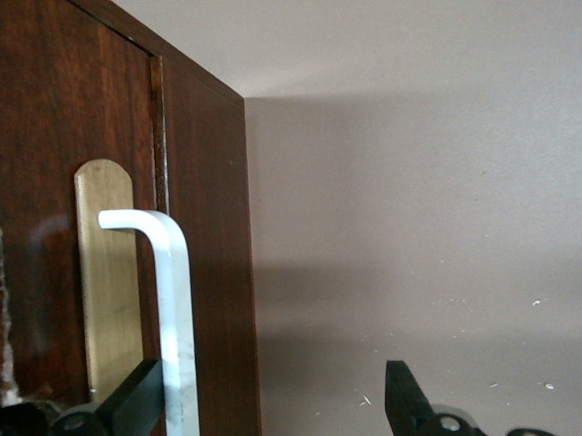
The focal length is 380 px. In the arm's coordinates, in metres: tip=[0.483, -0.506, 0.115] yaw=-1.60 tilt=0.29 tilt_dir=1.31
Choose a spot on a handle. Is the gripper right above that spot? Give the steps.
Handle: at (166, 237)
Going straight down, the gripper lands at: (331, 315)
Gap right in the image ≈ -0.030 m
Gap up in the image ≈ 0.063 m
Image right, in the arm's axes = (cos(yaw), sin(yaw)) = (cos(-1.60), sin(-1.60)) = (-0.029, -1.000)
Image up, in the arm's axes = (-sin(yaw), cos(yaw)) = (1.000, -0.029)
Move = gap right × image right + gap up × image up = -0.030 × (-0.029, -1.000) + 0.063 × (1.000, -0.029) = (0.064, 0.028) m
New position = tip + move = (0.483, -0.506) + (0.064, 0.028) = (0.547, -0.478) m
Length of the move = √(0.064² + 0.028²) = 0.070 m
Lined up (within 0.02 m)? 0.070 ≥ 0.02, so no
